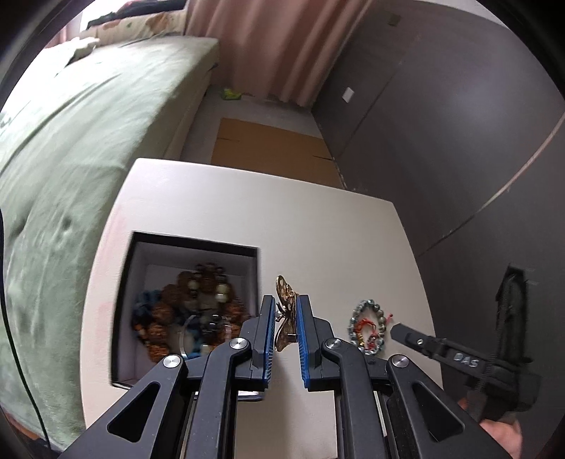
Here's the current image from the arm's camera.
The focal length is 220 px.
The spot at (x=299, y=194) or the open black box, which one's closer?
The open black box.
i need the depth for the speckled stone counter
Speckled stone counter not found.
